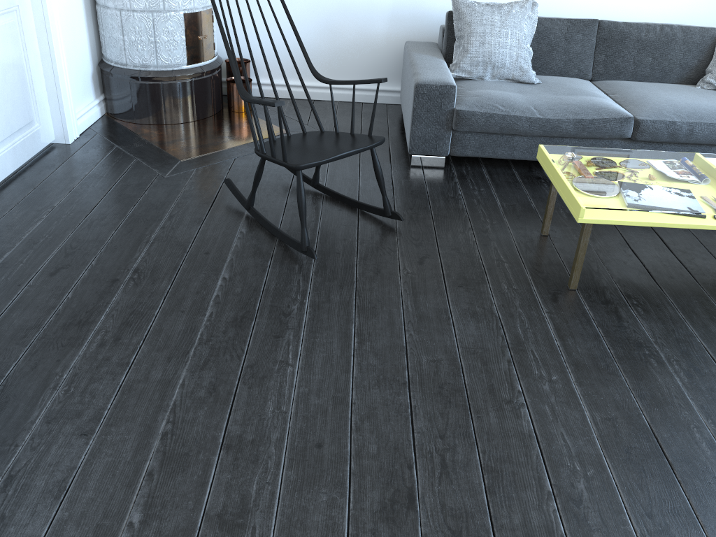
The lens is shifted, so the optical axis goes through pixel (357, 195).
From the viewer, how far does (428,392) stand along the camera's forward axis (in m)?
1.87

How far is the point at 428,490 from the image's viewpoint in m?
1.56

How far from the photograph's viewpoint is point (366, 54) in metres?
4.29

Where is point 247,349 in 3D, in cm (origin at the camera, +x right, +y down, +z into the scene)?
(-36, 51, 203)

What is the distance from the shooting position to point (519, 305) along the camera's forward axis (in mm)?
2294

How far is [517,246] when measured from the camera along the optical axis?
2.69m

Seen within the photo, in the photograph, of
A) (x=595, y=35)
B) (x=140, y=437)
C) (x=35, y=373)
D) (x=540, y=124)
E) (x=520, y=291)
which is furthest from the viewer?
(x=595, y=35)

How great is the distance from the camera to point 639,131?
3264 millimetres

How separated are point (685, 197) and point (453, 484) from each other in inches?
406

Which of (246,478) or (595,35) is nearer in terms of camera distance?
(246,478)

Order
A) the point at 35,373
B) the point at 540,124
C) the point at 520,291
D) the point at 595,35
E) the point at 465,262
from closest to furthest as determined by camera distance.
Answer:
the point at 35,373 → the point at 520,291 → the point at 465,262 → the point at 540,124 → the point at 595,35

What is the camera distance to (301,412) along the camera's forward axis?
1.77 m

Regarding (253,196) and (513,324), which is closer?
(513,324)

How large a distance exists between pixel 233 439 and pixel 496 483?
2.32ft

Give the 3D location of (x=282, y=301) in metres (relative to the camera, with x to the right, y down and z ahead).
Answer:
(-0.27, 0.39, 2.25)

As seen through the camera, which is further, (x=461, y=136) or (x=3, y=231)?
(x=461, y=136)

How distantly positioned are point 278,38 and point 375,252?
222 centimetres

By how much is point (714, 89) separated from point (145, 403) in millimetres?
3632

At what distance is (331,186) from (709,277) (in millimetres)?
1737

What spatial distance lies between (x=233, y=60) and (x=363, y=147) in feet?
2.17

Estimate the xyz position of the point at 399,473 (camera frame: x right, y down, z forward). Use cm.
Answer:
(11, 72, 160)

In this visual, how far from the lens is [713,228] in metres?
2.19

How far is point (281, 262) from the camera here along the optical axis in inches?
97.6
